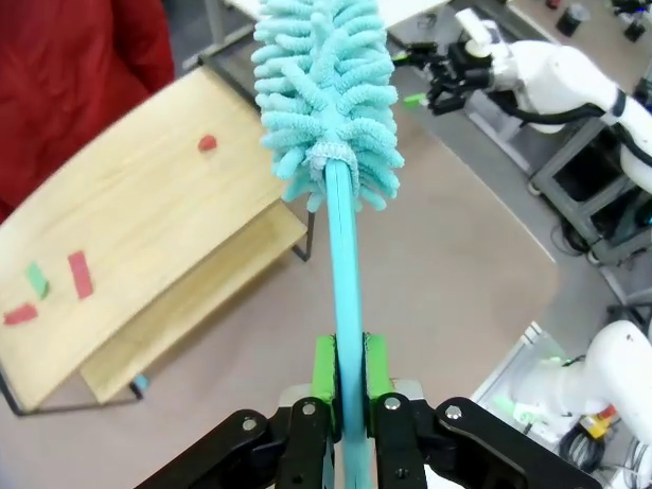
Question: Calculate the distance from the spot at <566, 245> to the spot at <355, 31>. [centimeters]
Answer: 209.0 cm.

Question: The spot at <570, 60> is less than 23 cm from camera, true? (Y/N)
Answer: N.

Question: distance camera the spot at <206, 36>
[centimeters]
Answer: 193.4 cm.

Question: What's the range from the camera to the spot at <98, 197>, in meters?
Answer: 0.351 m.

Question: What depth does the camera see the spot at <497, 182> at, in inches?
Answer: 73.5 in.

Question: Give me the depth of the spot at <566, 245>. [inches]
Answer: 70.5 in.

